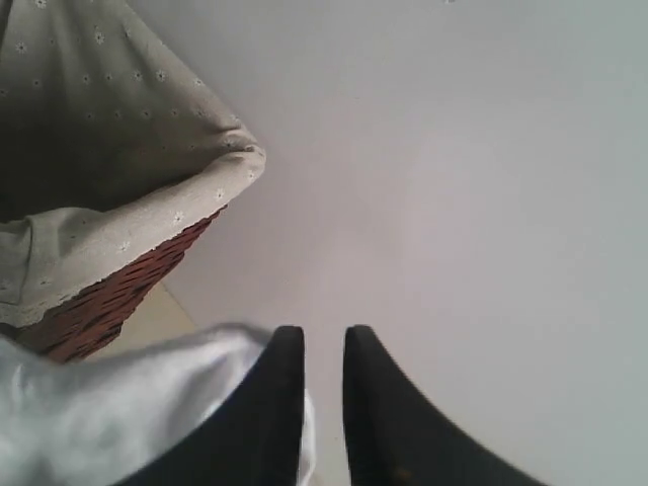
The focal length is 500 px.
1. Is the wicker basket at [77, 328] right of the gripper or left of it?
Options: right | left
left
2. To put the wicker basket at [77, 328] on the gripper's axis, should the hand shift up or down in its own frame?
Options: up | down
down
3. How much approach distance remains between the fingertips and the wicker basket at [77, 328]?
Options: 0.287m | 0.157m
0.287m
